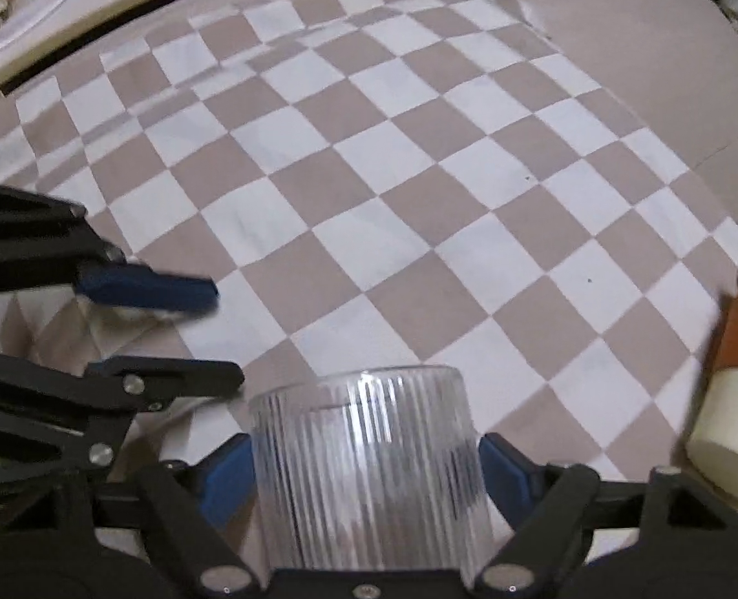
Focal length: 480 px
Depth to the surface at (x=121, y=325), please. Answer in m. 0.202 m
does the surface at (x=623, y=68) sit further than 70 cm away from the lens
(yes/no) No
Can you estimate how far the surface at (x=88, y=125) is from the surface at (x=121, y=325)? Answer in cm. 18.7 cm
